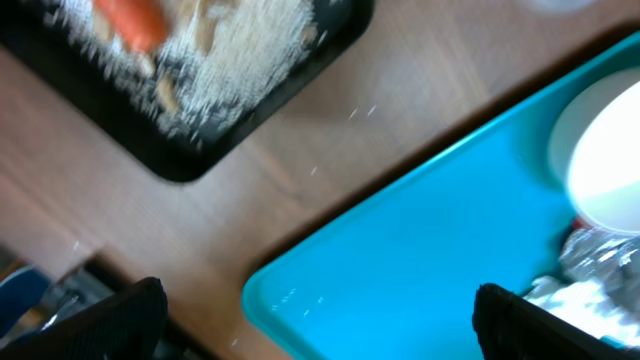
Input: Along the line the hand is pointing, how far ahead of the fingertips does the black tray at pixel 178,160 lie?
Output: ~16.0 cm
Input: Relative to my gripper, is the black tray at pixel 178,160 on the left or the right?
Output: Left
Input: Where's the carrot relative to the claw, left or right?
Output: Left
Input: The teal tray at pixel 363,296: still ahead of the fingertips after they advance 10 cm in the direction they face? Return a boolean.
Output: True
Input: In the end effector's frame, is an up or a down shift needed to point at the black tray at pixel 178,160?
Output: Down
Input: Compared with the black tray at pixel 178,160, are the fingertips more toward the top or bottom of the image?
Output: Bottom
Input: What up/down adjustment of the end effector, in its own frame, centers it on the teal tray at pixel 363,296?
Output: 17.2 cm down
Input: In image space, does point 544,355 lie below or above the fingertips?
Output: Below
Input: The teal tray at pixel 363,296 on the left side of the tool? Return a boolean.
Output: False
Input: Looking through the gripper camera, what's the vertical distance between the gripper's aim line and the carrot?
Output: 7.6 cm up
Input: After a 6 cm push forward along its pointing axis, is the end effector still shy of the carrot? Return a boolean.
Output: True
